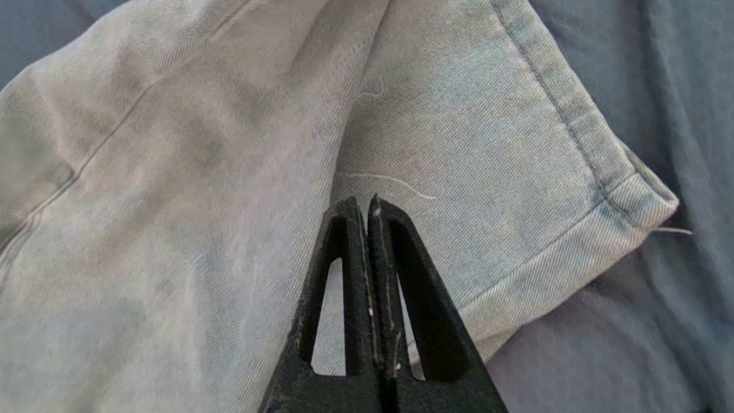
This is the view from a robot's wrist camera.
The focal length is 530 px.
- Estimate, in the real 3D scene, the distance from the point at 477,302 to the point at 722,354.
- 106 millimetres
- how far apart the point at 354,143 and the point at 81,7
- 234 millimetres
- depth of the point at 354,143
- 287 millimetres
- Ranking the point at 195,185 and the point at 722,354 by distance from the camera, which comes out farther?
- the point at 195,185
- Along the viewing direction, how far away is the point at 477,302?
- 262 millimetres
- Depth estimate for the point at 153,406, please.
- 281 millimetres
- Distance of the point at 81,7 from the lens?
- 362 millimetres
